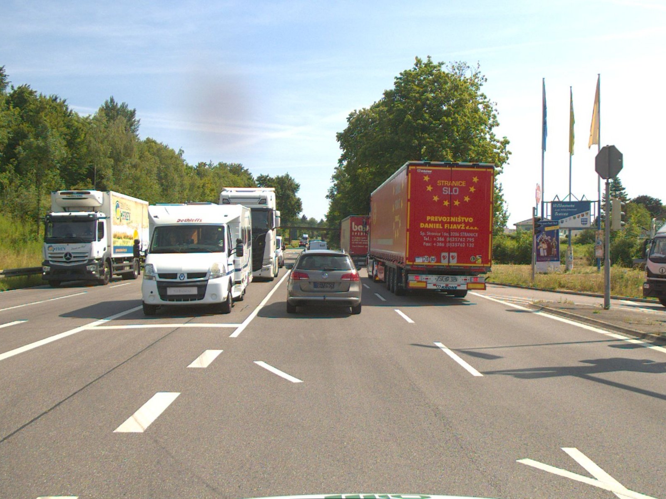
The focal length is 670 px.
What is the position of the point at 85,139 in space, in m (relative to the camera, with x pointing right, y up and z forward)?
(-26.77, 11.31, 73.07)

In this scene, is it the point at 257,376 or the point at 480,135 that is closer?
the point at 257,376

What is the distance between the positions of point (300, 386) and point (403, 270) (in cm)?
1440

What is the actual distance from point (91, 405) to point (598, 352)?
7929 millimetres

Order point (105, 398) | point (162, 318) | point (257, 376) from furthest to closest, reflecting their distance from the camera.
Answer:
1. point (162, 318)
2. point (257, 376)
3. point (105, 398)

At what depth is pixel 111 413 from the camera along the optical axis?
633cm

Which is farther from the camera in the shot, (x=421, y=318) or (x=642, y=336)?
(x=421, y=318)

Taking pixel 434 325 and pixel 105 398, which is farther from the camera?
pixel 434 325

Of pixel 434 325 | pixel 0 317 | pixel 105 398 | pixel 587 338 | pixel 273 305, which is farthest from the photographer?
pixel 273 305

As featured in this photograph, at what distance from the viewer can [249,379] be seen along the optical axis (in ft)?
26.2

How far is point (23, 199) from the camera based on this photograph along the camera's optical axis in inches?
2336

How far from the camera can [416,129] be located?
5602cm

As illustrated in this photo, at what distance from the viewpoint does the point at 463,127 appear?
56.5 metres

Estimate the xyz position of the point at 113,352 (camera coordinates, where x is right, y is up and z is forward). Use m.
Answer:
(-3.32, -1.48, 10.20)

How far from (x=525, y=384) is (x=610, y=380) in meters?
1.20

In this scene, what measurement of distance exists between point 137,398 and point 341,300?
7.93 m

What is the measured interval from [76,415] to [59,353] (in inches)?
173

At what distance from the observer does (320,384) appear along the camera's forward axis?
782 cm

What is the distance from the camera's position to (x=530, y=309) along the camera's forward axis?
18.7m

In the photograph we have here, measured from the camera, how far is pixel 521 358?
9921mm

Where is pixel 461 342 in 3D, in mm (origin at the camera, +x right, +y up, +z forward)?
(2213, -1531, 11556)

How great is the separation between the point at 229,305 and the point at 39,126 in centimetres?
4963

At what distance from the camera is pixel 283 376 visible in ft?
27.1
